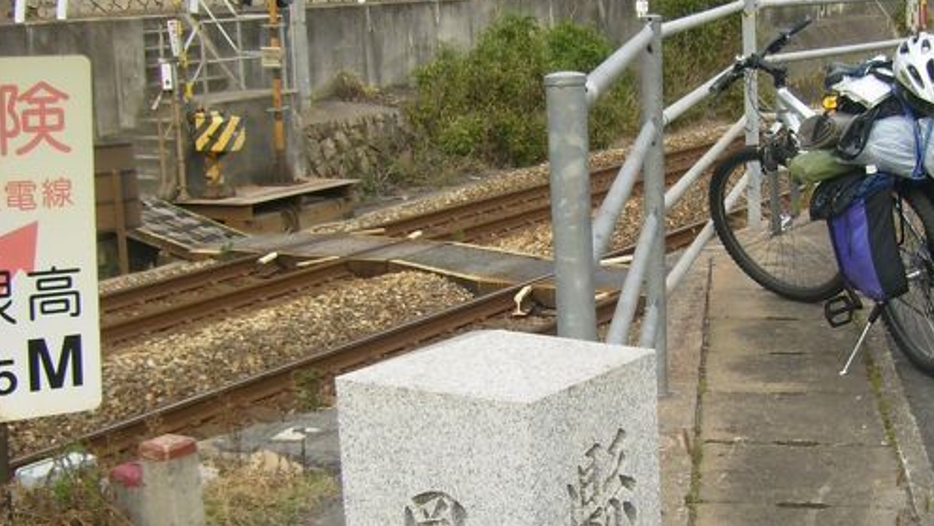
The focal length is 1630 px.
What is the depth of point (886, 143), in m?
5.762
